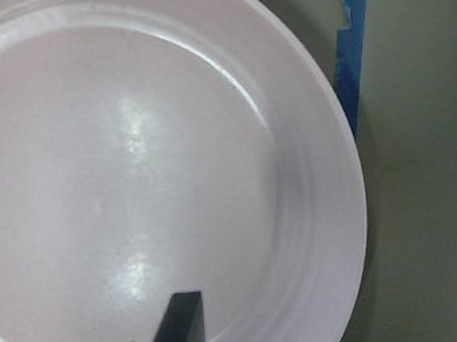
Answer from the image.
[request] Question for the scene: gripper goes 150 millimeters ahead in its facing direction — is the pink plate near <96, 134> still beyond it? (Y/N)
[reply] N
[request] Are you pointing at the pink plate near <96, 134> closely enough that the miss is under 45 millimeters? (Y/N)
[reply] N
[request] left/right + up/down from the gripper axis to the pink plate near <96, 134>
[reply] 90 millimeters left, 32 millimeters up
